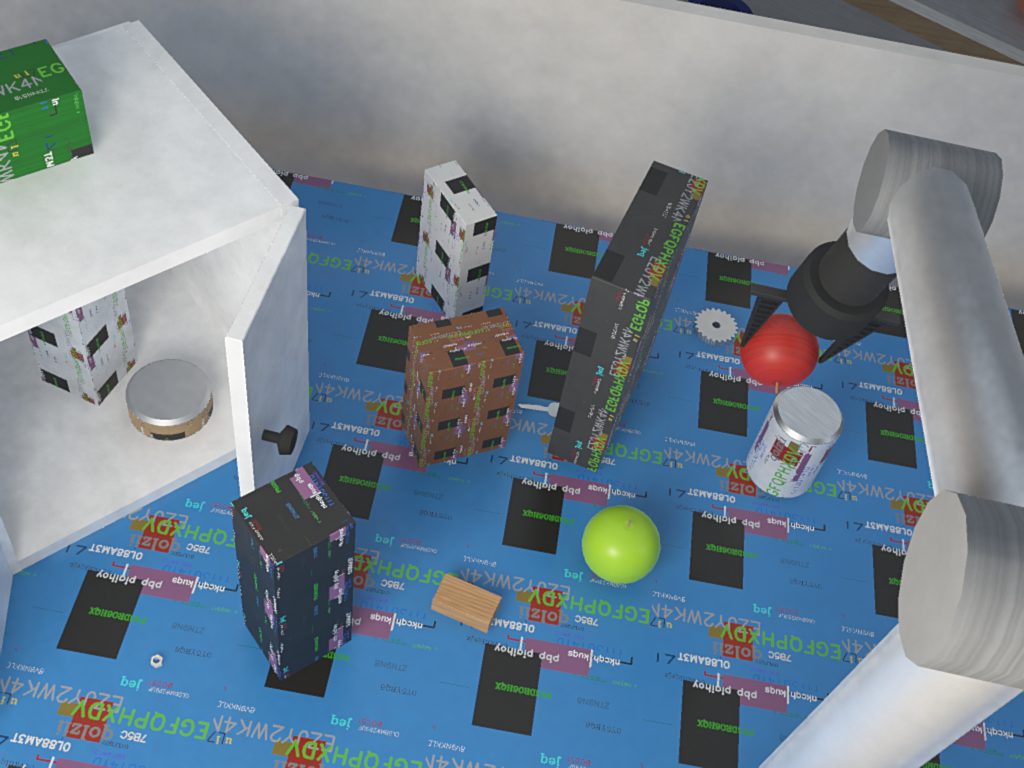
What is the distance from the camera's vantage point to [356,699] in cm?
112.8

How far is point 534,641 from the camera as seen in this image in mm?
1185

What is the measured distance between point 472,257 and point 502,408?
7.13 inches

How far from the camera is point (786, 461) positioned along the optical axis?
126.9 centimetres

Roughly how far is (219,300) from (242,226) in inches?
11.22

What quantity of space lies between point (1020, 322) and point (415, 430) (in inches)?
30.98

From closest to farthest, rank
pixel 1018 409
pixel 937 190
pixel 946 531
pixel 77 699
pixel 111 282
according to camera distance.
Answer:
pixel 946 531, pixel 1018 409, pixel 937 190, pixel 111 282, pixel 77 699

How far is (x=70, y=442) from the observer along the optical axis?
123.8 centimetres

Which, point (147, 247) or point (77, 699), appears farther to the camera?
point (77, 699)

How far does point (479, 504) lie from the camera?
4.171ft

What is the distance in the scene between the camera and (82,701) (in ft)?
3.597

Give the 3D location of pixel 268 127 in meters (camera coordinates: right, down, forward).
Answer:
(-0.315, -0.331, 1.588)

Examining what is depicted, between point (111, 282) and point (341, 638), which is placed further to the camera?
point (341, 638)

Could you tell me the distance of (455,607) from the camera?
46.23 inches

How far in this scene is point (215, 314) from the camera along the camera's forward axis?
1.329 meters

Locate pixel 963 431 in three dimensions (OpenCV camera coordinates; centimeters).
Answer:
(21.0, 2.2, 57.2)

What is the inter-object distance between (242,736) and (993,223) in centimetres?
108.7
